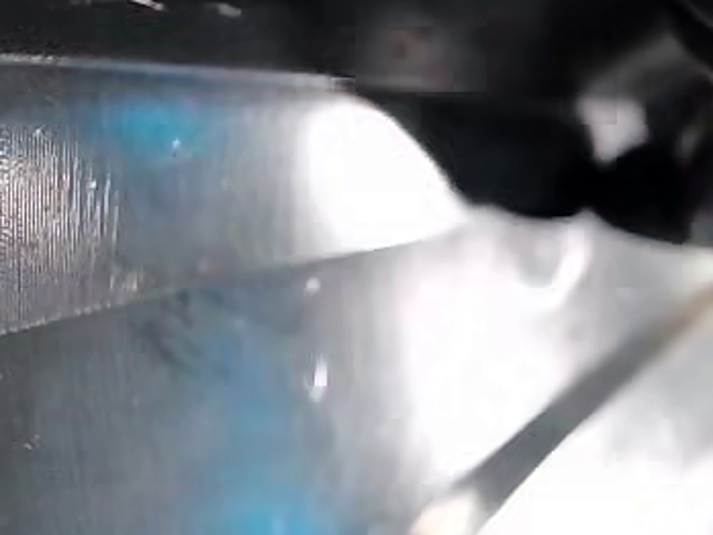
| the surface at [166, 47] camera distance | 7.7 cm |
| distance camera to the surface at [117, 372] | 7.5 cm |
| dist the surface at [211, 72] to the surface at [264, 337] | 3.6 cm |
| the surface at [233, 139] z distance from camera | 8.3 cm |
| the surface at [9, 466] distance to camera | 6.8 cm |
